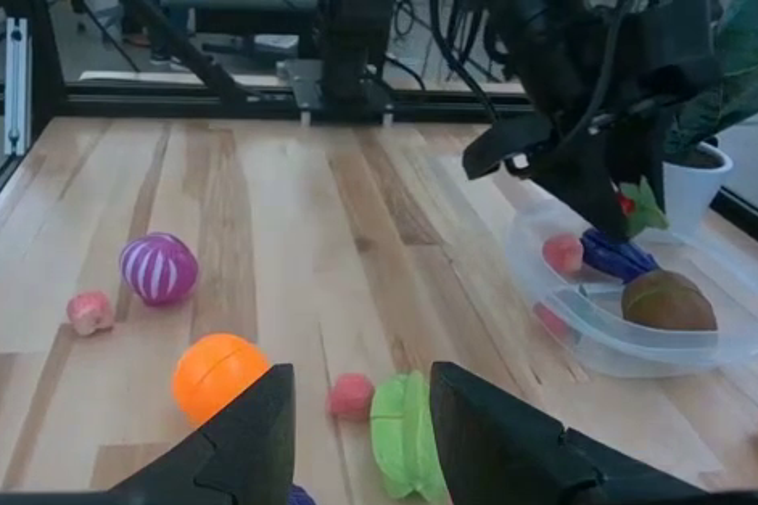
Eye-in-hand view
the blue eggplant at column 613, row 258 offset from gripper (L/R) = 0.228 m to the right.
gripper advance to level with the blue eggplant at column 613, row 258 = 0.305 m.
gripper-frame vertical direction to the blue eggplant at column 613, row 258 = Down.
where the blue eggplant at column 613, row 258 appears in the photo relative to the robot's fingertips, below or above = Above.
